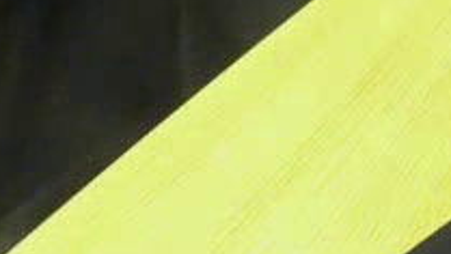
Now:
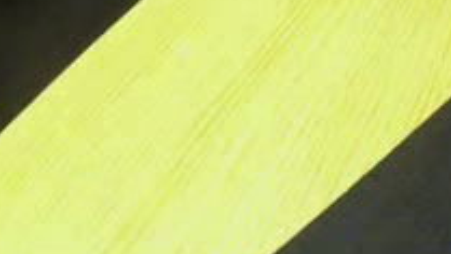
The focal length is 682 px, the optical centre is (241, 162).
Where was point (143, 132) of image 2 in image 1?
[184, 224]
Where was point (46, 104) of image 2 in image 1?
[104, 186]
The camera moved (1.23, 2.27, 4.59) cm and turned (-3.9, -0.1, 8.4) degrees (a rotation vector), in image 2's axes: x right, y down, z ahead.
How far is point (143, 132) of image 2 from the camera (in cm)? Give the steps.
In image 1: (184, 224)
Lens distortion: too large to triangulate
Estimated depth ~ 20.8 cm
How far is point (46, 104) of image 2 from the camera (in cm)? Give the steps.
In image 1: (104, 186)
Lens distortion: too large to triangulate
Estimated depth ~ 22.0 cm
